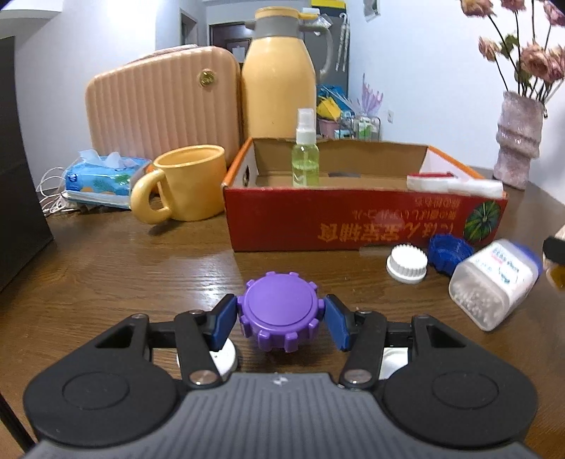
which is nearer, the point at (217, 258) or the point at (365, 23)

the point at (217, 258)

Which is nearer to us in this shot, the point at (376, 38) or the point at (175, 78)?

the point at (175, 78)

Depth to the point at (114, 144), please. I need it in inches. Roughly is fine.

16 inches

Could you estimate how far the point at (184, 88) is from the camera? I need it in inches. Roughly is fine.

15 inches

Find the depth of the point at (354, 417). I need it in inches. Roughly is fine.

2 inches

